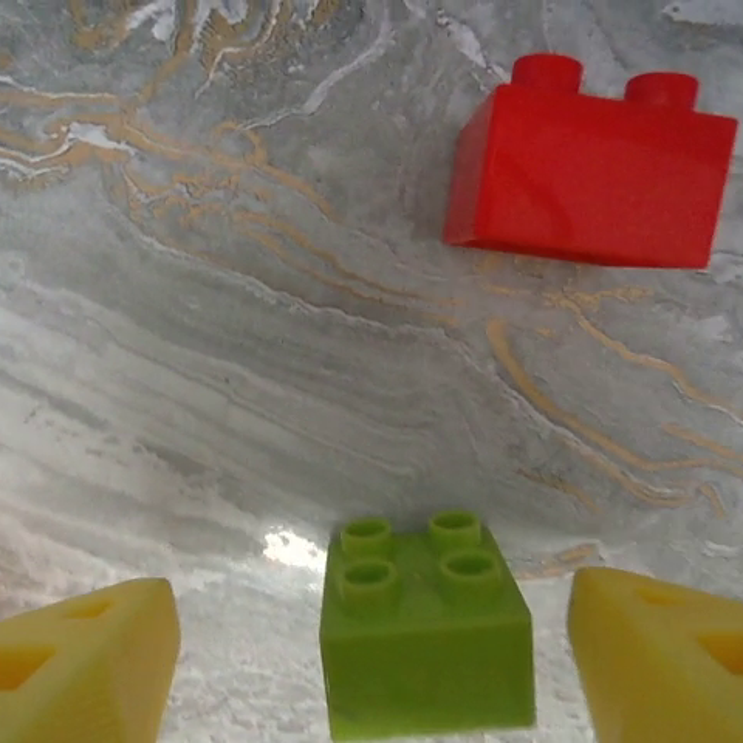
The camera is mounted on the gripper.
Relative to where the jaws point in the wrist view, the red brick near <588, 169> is 63 millimetres up.
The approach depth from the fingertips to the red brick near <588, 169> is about 11 millimetres.
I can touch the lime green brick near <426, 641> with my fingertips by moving 8 millimetres to the right, 1 millimetre down and 7 millimetres back.
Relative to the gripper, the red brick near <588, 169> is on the right.
